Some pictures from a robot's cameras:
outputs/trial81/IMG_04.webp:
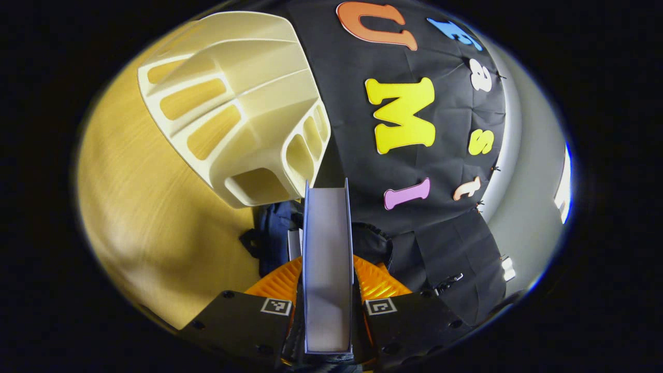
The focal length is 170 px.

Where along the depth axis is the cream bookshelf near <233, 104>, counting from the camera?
Somewhere near 258 mm.
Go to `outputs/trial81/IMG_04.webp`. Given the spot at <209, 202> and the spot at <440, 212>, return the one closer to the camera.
The spot at <209, 202> is nearer the lens.
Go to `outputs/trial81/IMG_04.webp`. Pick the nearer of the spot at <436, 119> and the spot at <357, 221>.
Going with the spot at <436, 119>.
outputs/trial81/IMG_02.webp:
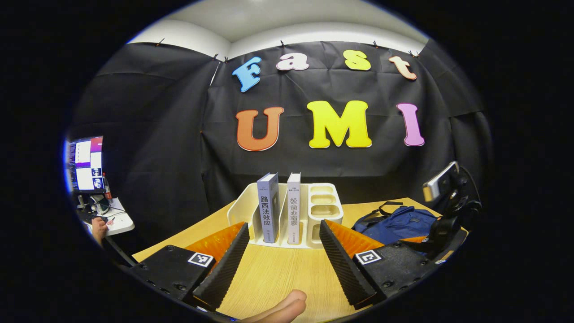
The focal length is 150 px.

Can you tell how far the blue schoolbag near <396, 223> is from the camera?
Estimated at 311 mm.
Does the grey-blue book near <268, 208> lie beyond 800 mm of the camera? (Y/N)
N.
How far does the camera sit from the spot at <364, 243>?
Its depth is about 85 mm.
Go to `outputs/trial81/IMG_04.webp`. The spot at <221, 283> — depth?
Depth: 160 mm.
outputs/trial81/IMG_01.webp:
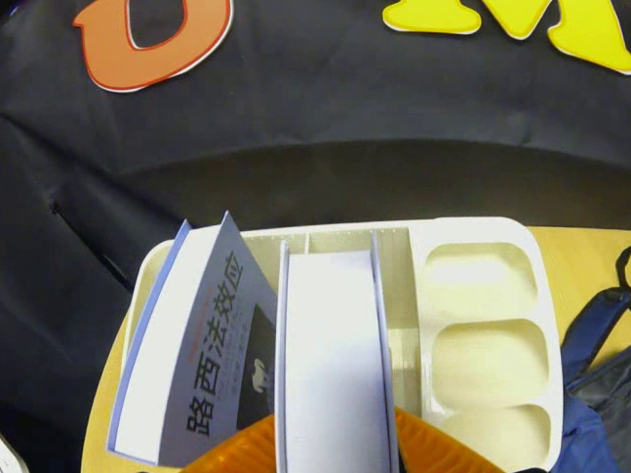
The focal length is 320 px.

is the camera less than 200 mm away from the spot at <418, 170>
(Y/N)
N.
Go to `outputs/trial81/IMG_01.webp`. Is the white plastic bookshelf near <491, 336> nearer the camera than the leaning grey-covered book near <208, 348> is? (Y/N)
N.
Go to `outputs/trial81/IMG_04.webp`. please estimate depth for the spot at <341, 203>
The depth is 137 mm.
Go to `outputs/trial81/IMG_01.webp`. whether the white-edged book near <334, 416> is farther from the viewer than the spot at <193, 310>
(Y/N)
N.
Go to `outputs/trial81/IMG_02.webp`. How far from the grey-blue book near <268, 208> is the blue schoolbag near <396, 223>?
approx 412 mm
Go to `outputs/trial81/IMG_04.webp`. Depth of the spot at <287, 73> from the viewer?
About 234 mm from the camera.
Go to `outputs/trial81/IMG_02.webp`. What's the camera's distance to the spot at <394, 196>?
609 mm.
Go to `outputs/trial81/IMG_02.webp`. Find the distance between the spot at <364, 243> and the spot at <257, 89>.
My estimate is 950 mm.
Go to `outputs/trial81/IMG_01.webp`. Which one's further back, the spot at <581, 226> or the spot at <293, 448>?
The spot at <581, 226> is the farther one.
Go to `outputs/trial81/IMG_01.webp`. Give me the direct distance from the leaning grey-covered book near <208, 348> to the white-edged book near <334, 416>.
Just about 69 mm.
